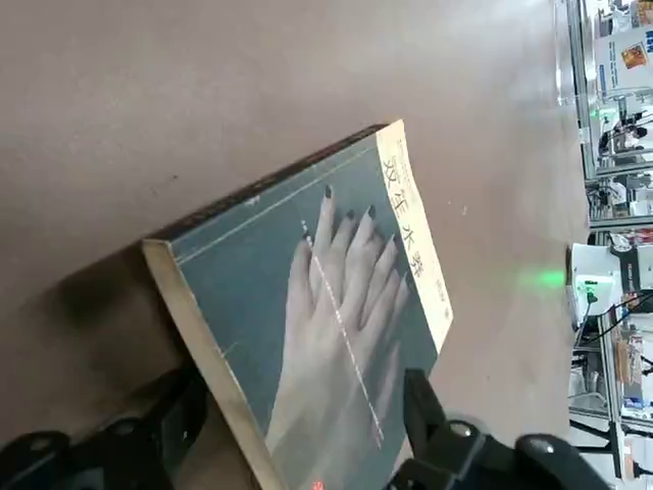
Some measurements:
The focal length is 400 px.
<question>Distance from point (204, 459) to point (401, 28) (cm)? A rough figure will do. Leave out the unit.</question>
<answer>33</answer>
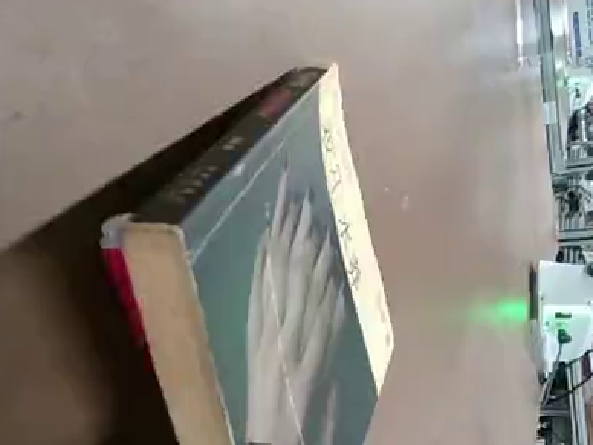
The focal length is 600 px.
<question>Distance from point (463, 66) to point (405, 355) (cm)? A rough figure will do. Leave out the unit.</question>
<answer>39</answer>
